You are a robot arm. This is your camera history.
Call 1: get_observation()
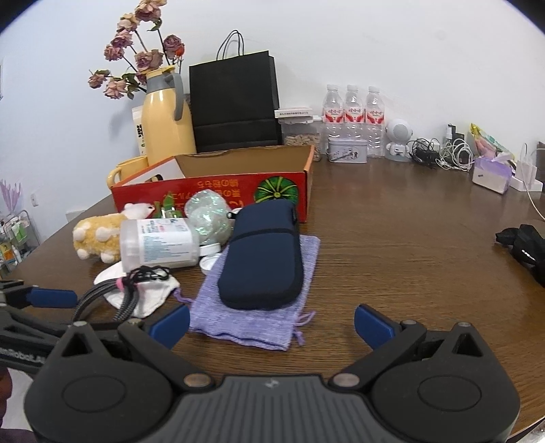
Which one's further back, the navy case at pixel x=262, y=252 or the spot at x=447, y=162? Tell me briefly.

The spot at x=447, y=162, by depth.

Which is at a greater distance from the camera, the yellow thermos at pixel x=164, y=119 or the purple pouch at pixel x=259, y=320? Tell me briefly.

The yellow thermos, I'd say.

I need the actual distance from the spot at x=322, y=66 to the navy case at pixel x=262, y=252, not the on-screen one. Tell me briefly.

Close to 27.6 inches.

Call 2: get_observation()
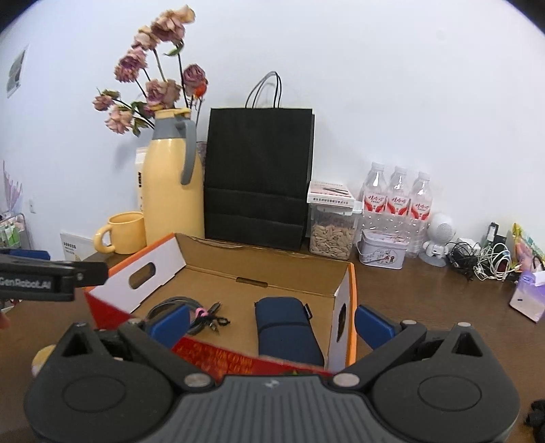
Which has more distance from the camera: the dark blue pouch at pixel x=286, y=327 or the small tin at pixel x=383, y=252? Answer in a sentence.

I'd go with the small tin.

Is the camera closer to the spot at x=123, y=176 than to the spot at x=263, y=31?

No

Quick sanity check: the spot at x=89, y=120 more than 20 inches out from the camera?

Yes

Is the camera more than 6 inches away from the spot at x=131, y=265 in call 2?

Yes

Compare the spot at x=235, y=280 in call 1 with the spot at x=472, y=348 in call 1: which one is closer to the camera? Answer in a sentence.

The closer one is the spot at x=472, y=348 in call 1.

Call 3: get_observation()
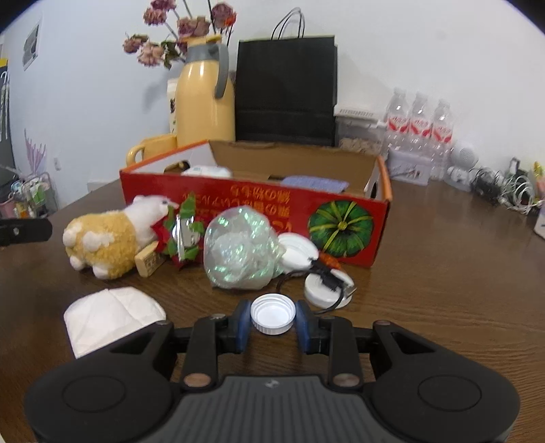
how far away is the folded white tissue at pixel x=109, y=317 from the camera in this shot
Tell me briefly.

Around 6.1 inches.

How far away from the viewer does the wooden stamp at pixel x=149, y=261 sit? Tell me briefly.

8.5 inches from the camera.

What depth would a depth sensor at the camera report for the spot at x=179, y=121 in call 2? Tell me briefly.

17.1 inches.

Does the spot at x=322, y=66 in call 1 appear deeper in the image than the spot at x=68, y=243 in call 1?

Yes

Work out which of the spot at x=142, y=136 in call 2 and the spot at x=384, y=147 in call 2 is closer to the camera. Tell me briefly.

Should be the spot at x=384, y=147 in call 2.

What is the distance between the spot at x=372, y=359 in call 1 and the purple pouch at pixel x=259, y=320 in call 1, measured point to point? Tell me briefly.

Estimated: 5.1 inches.

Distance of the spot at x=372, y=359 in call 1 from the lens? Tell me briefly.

2.6 inches, roughly.

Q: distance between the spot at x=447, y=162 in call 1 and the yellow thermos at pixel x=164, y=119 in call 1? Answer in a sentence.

My estimate is 32.1 inches.

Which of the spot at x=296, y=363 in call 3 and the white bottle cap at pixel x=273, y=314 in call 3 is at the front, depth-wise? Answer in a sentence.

It looks like the white bottle cap at pixel x=273, y=314 in call 3 is nearer.

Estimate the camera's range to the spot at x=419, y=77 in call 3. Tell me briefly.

Maybe 18.8 inches.

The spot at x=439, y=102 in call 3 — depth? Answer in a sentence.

It's roughly 18.7 inches from the lens.

